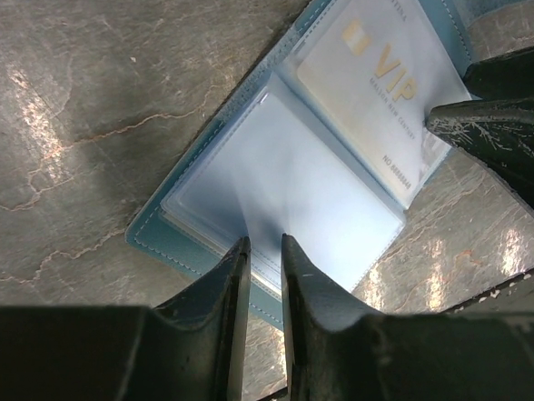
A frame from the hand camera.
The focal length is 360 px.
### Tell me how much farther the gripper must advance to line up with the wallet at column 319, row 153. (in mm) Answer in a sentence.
The approach-axis offset between the TCP and the wallet at column 319, row 153 is 25 millimeters.

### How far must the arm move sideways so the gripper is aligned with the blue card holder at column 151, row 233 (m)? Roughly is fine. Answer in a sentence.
Taken left-right from the claw, the blue card holder at column 151, row 233 is located 0.04 meters to the left.

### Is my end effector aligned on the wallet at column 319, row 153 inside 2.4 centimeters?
No.

